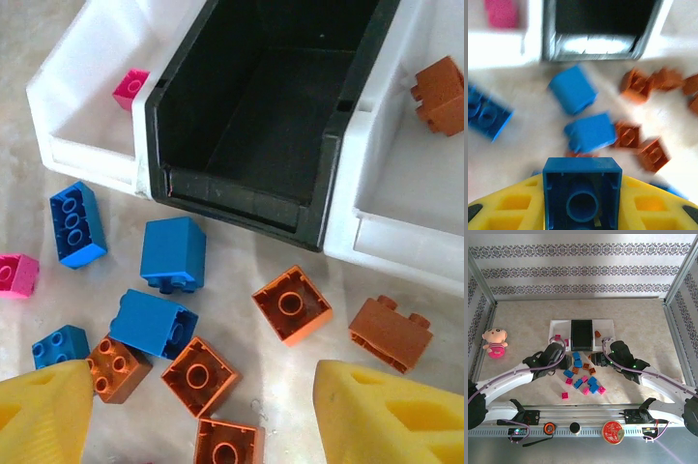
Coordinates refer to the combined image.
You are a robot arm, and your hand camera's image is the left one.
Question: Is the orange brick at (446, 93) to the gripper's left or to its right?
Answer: right

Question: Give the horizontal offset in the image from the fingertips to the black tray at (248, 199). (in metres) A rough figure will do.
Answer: right by 0.03 metres

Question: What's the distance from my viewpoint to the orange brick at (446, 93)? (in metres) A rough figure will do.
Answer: 0.21 metres

